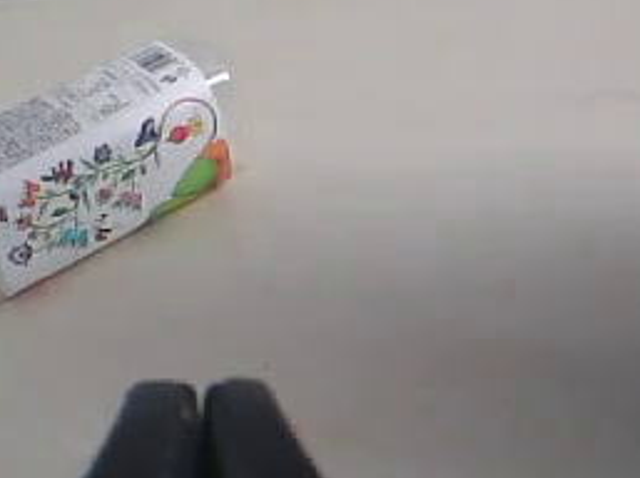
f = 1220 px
> Estimate depth: the bottle at (53, 197). Round it.
49 cm
> Estimate depth: the spot at pixel (230, 247). Round it.
51 cm
> Estimate depth: the spot at pixel (280, 207). Round it.
53 cm
> Estimate depth: the spot at pixel (494, 60). Round it.
59 cm
> Estimate depth: the spot at pixel (190, 285). Round it.
50 cm
> Estimate depth: the spot at pixel (494, 339). Round it.
45 cm
> distance from camera to the spot at pixel (631, 113)? Round it.
54 cm
